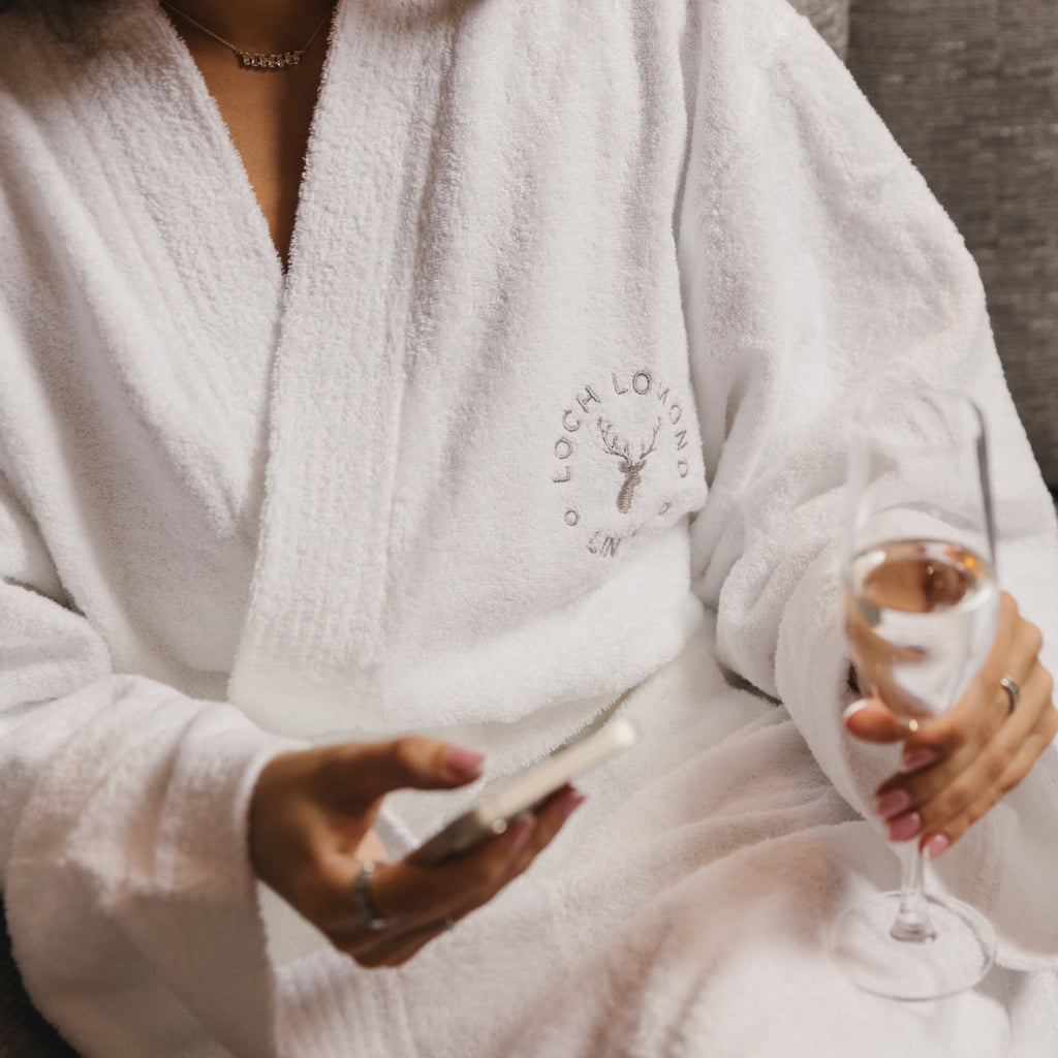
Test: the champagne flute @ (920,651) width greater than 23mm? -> yes
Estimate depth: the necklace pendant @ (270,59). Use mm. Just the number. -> 912
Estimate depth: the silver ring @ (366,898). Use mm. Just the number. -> 701
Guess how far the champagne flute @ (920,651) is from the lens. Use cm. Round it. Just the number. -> 69
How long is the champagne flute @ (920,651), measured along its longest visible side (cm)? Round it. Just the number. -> 22
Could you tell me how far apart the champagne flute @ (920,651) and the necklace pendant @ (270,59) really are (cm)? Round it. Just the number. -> 43
